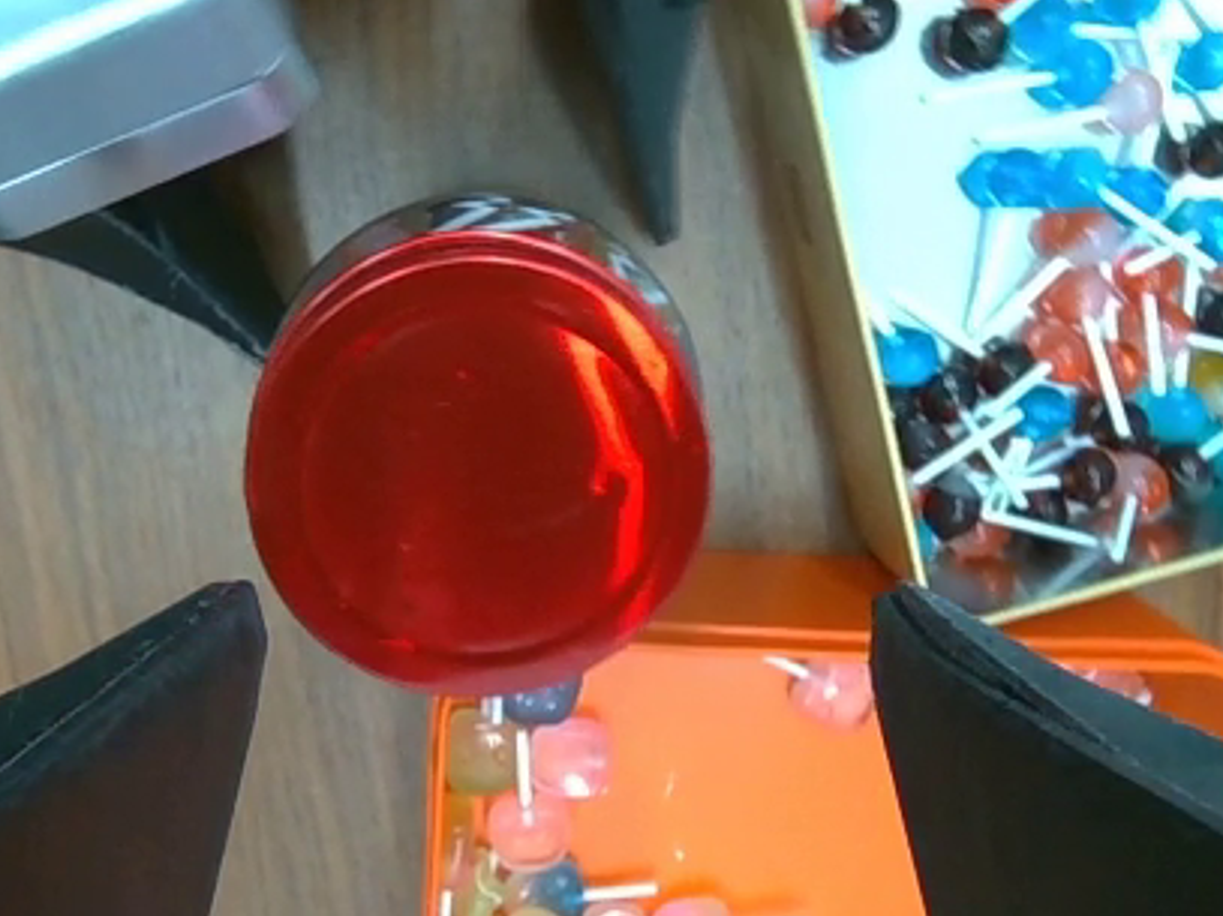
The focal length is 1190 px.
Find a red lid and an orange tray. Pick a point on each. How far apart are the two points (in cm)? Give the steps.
Red lid: at (476, 439), depth ≈ 15.0 cm
Orange tray: at (749, 806), depth ≈ 31.6 cm
Difference across the image ≈ 11.2 cm
Depth difference = 31.6 − 15.0 = 16.6 cm
Distance = √(difference across the image² + depth difference²) = √(11.2² + 16.6²) = 20.0 cm
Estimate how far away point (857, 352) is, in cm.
25.0
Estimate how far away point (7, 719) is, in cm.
9.8
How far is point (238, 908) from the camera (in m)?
0.320
